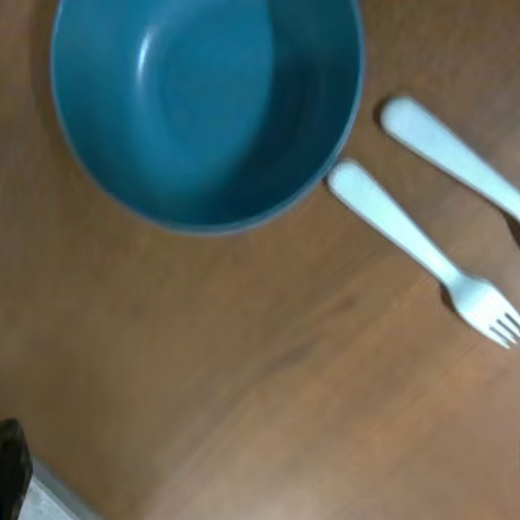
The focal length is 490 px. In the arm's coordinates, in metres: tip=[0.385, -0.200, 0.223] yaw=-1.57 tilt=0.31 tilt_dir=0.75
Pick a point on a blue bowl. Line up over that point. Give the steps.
Blue bowl: at (209, 87)
Going straight down, the gripper lands at: (340, 251)
Gap right in the picture: about -0.087 m
Gap up in the picture: about 0.104 m
Picture right, in the arm's axes = (cos(yaw), sin(yaw)) = (cos(-1.57), sin(-1.57)) = (0.001, -1.000)
Picture up, in the arm's axes = (-sin(yaw), cos(yaw)) = (1.000, 0.001)
Move = gap right * picture right + gap up * picture up = -0.087 * (0.001, -1.000) + 0.104 * (1.000, 0.001) = (0.104, 0.087) m
Goal = tip + move = (0.385, -0.200) + (0.104, 0.087) = (0.489, -0.113) m
Distance to move = sqrt(0.104^2 + 0.087^2) = 0.136 m
Lined up before moving (within 0.02 m)? 0.136 >= 0.02, so no
